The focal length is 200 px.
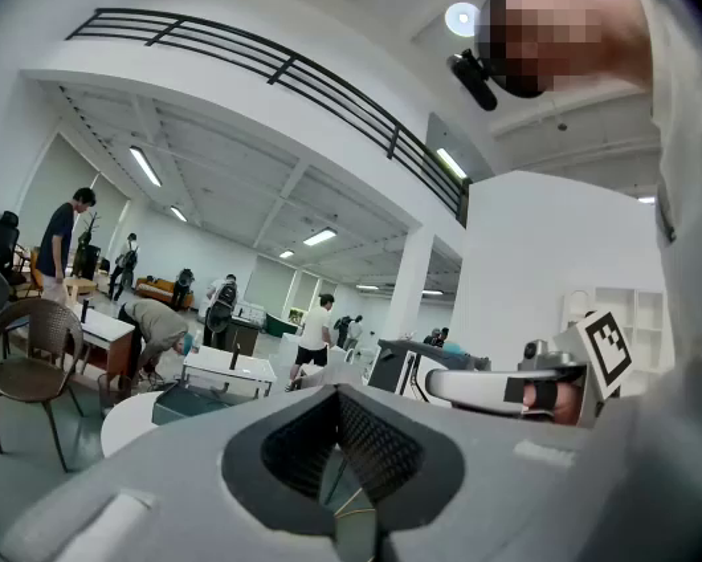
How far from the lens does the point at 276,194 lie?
2625mm

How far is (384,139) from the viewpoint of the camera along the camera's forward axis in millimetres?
2239

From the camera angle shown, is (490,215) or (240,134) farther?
(490,215)

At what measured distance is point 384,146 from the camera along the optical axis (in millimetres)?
2187

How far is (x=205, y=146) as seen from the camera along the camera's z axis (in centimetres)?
195.7

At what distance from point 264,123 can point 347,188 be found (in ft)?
4.367

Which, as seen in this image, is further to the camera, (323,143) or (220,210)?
(220,210)

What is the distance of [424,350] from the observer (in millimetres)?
1300

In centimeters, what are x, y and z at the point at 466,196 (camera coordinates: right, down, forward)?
(204.4, -148.1, 314.3)

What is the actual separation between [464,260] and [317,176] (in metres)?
2.344

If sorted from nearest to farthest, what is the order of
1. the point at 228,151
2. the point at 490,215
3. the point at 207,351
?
the point at 207,351 < the point at 228,151 < the point at 490,215

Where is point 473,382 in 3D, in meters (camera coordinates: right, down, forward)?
(0.087, 0.071, 0.121)

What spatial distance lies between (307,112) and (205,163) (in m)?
1.775

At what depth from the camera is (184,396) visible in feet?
1.500

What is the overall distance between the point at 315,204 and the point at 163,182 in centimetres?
339.7

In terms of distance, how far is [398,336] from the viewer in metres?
2.045

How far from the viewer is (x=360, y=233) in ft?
12.016

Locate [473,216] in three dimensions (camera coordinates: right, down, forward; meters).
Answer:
(1.920, -1.008, 2.822)

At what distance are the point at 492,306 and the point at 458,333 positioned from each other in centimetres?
54.8

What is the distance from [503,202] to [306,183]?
9.288 feet

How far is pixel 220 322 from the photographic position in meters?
2.548

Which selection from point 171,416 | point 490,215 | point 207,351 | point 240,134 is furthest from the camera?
point 490,215

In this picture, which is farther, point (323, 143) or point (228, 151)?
point (228, 151)
